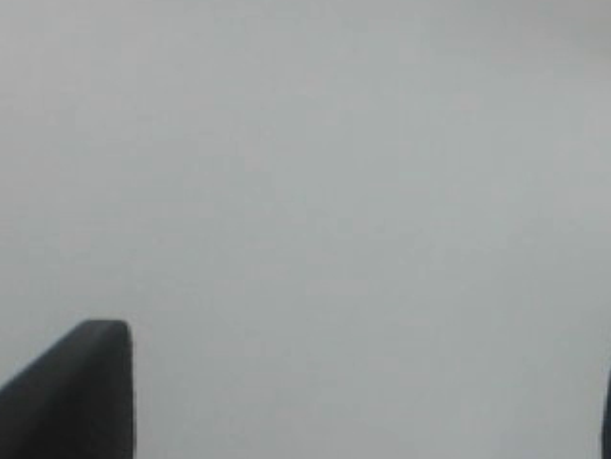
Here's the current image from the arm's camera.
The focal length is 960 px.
For this image, determine the depth of the spot at <309, 415>.

33.6 centimeters

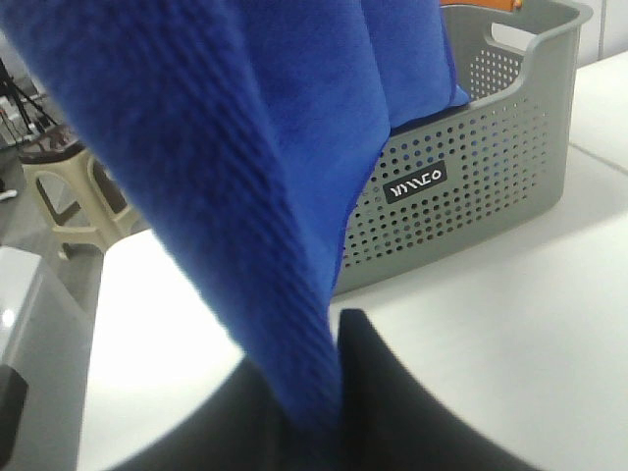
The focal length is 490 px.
For this image, determine the depth of the towel at <246, 196>.

6.8 centimeters

